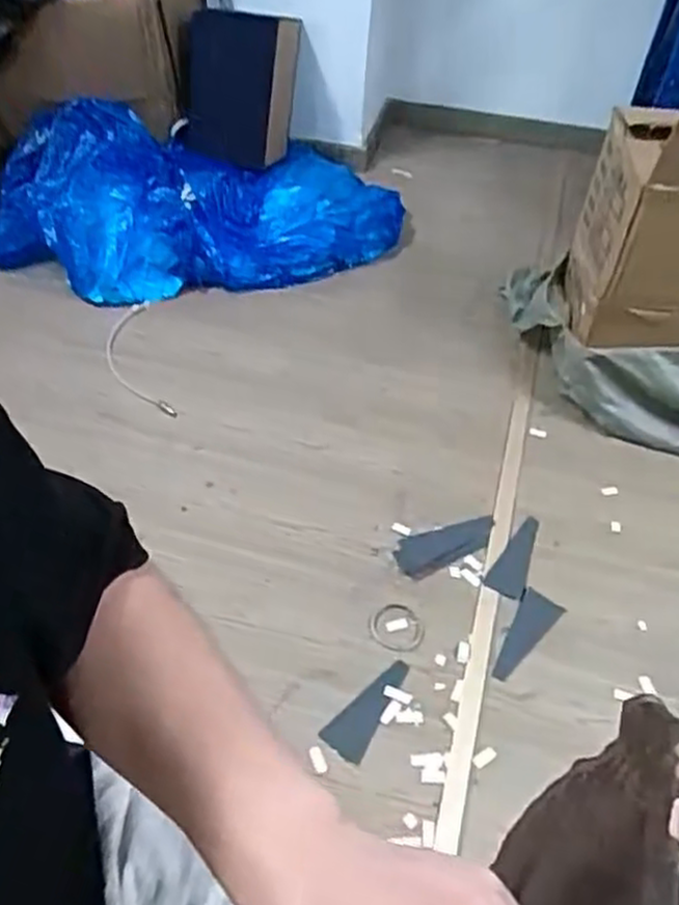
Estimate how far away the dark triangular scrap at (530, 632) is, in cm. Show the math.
Opposite edges: (546, 597), (495, 678)
Actual size ≈ 16.2 cm
Apparent size = √((546 − 495)² + (678 − 597)²) = 96 px
Focal length ≈ 770 px
Depth = focal length × actual size ÷ apparent size = 770 × 16.2 ÷ 96 = 129.9 cm
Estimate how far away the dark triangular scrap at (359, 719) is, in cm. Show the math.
Opposite edges: (400, 660), (347, 762)
Actual size ≈ 18.3 cm
Apparent size = √((400 − 347)² + (762 − 660)²) = 115 px
Depth = focal length × actual size ÷ apparent size = 770 × 18.3 ÷ 115 = 122.5 cm
